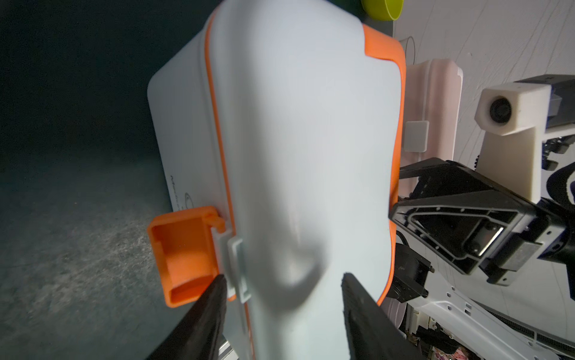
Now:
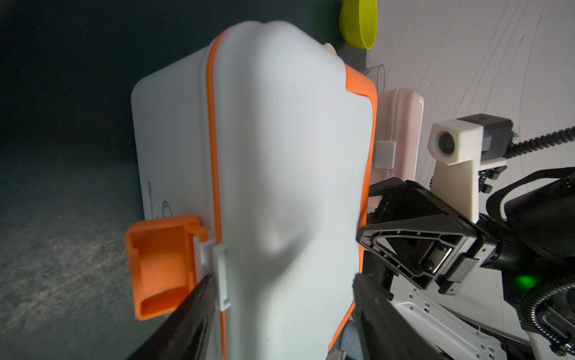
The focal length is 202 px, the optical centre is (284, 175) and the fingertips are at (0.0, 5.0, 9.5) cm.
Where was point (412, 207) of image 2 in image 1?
[454, 187]
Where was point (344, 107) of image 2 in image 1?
[365, 76]
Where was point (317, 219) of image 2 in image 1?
[340, 201]
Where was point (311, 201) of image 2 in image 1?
[330, 183]
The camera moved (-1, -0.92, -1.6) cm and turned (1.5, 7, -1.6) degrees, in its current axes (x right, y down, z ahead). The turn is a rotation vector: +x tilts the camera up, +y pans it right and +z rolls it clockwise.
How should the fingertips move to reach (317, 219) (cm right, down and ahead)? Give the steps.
In image 1: (340, 201)
Lens distortion: small
Corrected for the turn = (340, 201) rotated by (-1.5, -7, 1.6) degrees = (314, 207)
Shift in y = 207 − 219 = -12 px
Pixels from centre = 207 − 175 = 32 px
Depth = (focal length × move down − pixels from centre × move ahead) ÷ shift = (202 × (-0.92) − 32 × (-1.6)) ÷ (-12) = (-185.84 − (-51.2)) ÷ (-12) = -134.64 ÷ (-12) = 11.2 cm
Right of the camera ≈ 1.9 cm
Down from the camera ≈ 2.3 cm
Offset = (right, down, depth) − fingertips = (1.9, 2.3, 11.2) − (0.0, 5.0, 9.5) = (1.9, -2.7, 1.7) cm
Between the fingers? no
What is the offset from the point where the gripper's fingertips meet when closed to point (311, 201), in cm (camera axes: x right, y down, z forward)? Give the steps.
In image 1: (330, 183)
Lens distortion: small, but non-square pixels can throw off triangulation
Depth by eye ≈ 11.1 cm
Right of the camera = (x − centre x) × depth ÷ focal length = (311 − 284) × 11.1 ÷ 202 = 1.5 cm
Down from the camera = (y − centre y) × depth ÷ focal length = (201 − 175) × 11.1 ÷ 202 = 1.4 cm
Offset = (right, down, depth) − fingertips = (1.5, 1.4, 11.1) − (0.0, 5.0, 9.5) = (1.5, -3.6, 1.6) cm
Between the fingers? no
